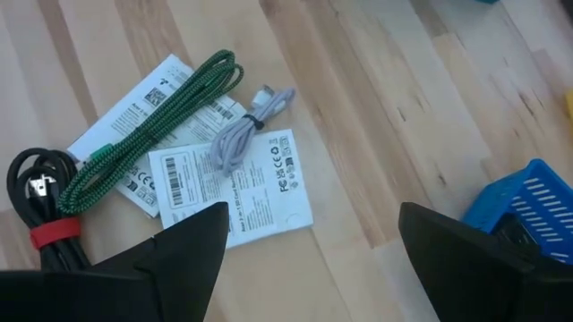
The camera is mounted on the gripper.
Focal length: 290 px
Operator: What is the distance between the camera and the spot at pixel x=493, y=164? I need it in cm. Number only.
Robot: 31
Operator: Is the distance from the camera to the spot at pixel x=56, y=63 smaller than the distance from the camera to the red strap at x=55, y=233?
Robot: no
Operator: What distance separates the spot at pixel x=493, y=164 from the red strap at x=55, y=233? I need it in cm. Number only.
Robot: 40
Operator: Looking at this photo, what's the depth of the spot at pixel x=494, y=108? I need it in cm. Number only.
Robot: 33
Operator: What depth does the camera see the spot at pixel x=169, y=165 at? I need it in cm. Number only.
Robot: 21
